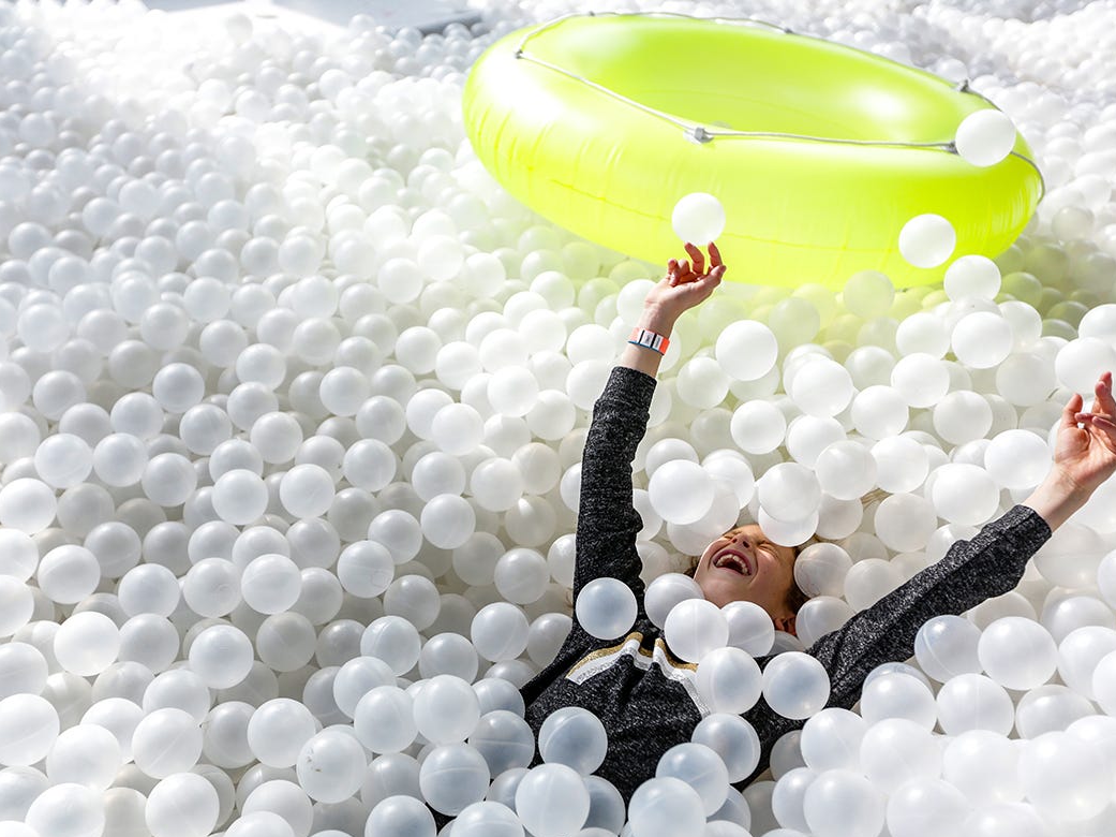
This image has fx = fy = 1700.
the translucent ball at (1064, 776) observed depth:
152.2 centimeters
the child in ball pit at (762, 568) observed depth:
190.2 centimeters
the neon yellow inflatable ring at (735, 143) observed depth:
222.7 centimeters
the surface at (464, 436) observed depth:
203.5 centimeters
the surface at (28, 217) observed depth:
252.8 centimeters
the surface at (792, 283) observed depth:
223.3 centimeters
